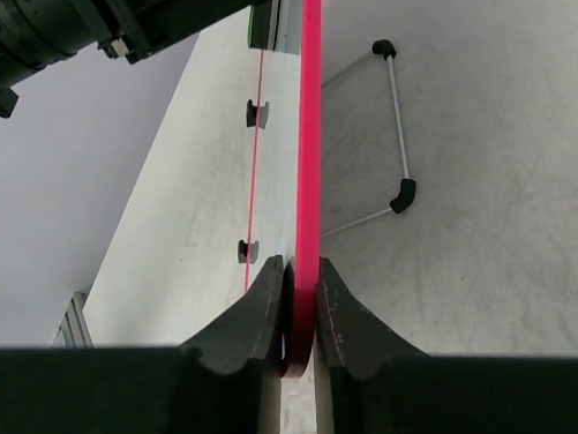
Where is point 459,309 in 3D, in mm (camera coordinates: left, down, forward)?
(-103, 56, 268)

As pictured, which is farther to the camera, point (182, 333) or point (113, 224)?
point (113, 224)

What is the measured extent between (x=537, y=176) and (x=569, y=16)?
10.0 cm

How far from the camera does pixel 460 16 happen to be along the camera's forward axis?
0.326 m

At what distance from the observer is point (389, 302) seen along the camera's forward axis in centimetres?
30.8

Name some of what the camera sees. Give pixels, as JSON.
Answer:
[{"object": "thin wire stand", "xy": [399, 129]}]

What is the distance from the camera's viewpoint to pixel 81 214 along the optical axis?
2.557 feet

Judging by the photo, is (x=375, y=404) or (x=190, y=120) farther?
(x=190, y=120)

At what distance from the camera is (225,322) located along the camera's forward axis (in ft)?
0.296

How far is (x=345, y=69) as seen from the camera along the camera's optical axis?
40.9cm

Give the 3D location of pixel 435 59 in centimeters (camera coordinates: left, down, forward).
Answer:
(-11.0, -11.8, 33.3)

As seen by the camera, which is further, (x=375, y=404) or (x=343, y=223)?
(x=343, y=223)

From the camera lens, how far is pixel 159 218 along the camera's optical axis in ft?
2.092

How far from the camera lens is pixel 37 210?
29.21 inches

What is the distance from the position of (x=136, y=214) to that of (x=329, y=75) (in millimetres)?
417

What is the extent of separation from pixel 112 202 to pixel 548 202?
717 mm

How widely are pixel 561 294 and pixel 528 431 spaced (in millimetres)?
237

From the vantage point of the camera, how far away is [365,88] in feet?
1.257
